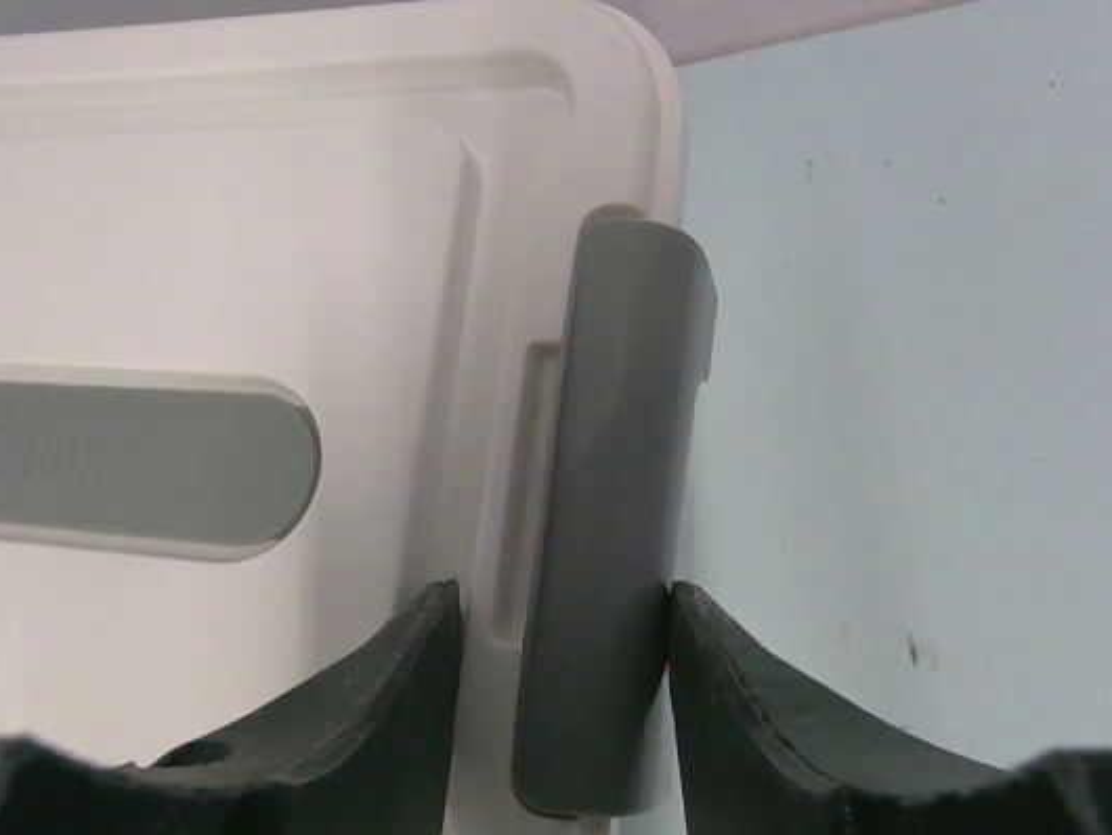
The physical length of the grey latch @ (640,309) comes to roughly 10.3 cm.
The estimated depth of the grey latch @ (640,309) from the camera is 14.5 cm.
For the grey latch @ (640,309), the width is 2.2 cm.
